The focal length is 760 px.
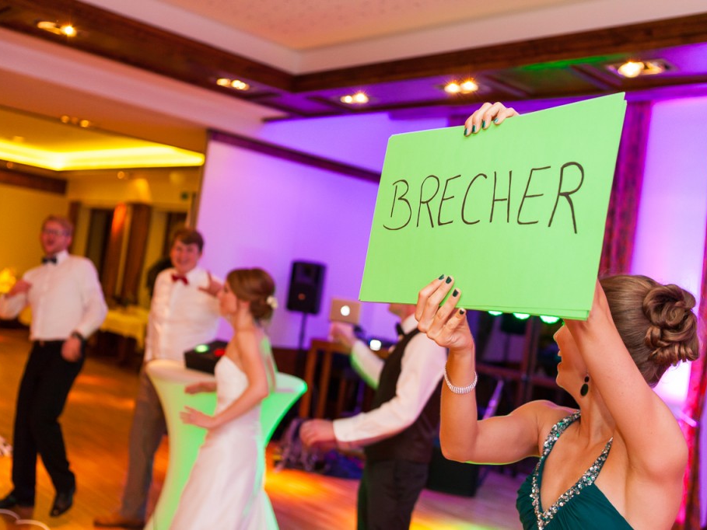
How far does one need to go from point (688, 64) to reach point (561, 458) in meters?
3.48

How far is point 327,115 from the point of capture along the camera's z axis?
6961 mm

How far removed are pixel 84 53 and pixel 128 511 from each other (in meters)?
3.42

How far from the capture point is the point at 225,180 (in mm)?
7640

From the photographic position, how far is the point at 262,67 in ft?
20.0

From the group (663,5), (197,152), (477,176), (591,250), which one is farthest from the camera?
(197,152)

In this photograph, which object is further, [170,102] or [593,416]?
[170,102]

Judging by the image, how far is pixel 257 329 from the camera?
13.5 feet

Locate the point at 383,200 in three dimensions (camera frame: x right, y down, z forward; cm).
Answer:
(6, -13, 148)

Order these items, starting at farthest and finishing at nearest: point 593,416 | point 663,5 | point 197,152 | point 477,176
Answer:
point 197,152 → point 663,5 → point 593,416 → point 477,176

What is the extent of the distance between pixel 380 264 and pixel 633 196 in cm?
586

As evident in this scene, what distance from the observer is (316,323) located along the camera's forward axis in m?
8.74

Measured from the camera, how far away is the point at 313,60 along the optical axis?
20.6 feet

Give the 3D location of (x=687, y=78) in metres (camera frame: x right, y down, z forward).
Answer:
(2.07, -1.16, 4.69)

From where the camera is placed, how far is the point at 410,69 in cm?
534

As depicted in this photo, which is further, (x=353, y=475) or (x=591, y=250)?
(x=353, y=475)

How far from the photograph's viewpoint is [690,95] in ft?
19.4

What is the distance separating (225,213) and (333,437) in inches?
196

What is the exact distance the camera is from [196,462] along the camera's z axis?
3.92m

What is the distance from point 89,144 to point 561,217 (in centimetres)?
1221

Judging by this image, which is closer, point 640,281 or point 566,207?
point 566,207

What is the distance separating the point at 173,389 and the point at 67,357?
1042mm

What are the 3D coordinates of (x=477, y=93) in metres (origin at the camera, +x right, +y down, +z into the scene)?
(0.91, -1.25, 5.52)
